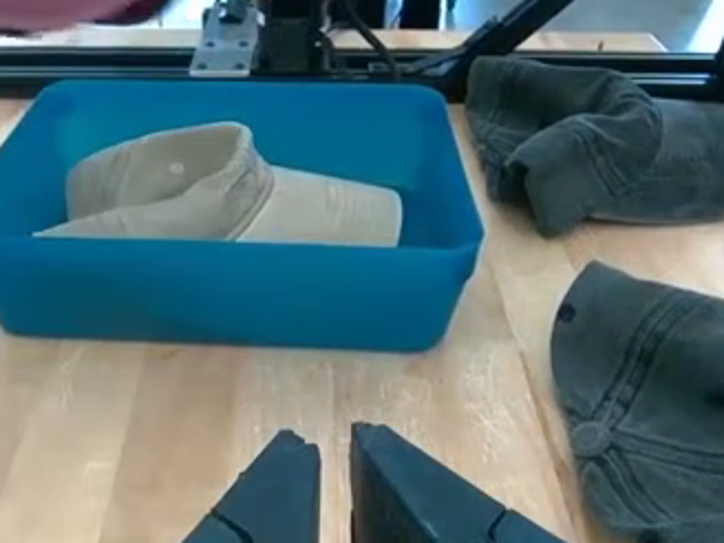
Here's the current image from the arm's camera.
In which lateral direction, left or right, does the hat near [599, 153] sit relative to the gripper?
right
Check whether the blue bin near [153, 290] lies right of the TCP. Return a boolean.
false
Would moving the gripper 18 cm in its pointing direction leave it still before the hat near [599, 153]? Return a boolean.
true
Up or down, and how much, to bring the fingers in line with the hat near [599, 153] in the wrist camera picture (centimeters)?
up: 0.3 cm
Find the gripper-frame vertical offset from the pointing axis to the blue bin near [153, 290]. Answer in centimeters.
down: 4.7 cm
